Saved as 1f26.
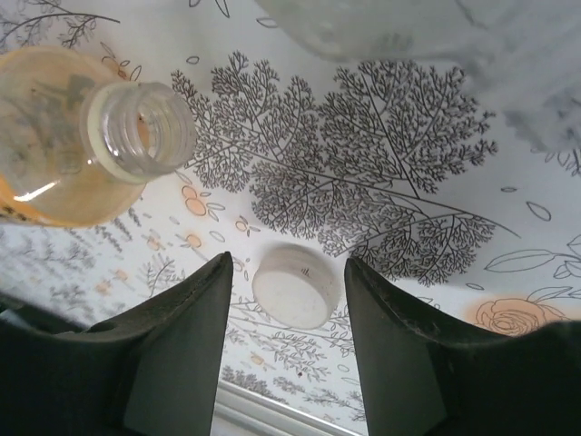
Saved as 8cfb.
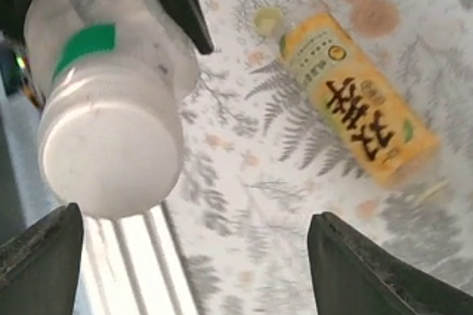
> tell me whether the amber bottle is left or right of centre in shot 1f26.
left
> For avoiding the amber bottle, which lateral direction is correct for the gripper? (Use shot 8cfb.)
left
